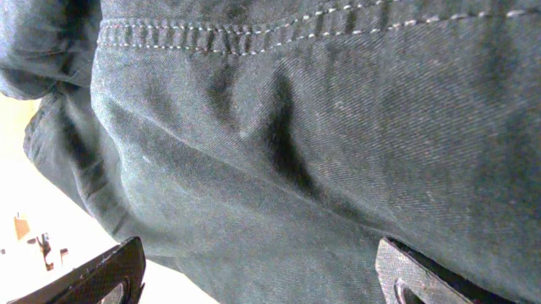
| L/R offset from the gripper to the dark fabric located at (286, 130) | Right: 0.006 m. |
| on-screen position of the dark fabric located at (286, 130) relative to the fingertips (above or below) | Above. |
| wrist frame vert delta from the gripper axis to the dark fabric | Up: 0.041 m. |
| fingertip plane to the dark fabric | 0.010 m. |
